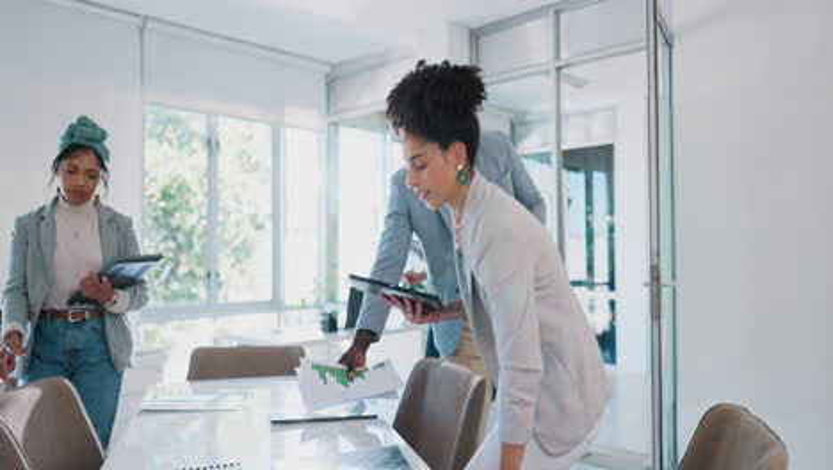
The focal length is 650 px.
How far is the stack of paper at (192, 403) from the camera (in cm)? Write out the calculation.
Edges: (142, 403), (242, 401)
Physical span ≈ 29.1 cm
Span in pixels = sqrt((242 - 142)^2 + (403 - 401)^2) = 100 px
Distance = focal length * physical span / span in pixels = 650 * 29.1 / 100 = 189.2 cm
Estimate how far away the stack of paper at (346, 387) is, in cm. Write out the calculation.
Edges: (297, 384), (402, 384)
Physical span ≈ 30.3 cm
Span in pixels = 402 - 297 = 105 px
Distance = focal length * physical span / span in pixels = 650 * 30.3 / 105 = 187.6 cm
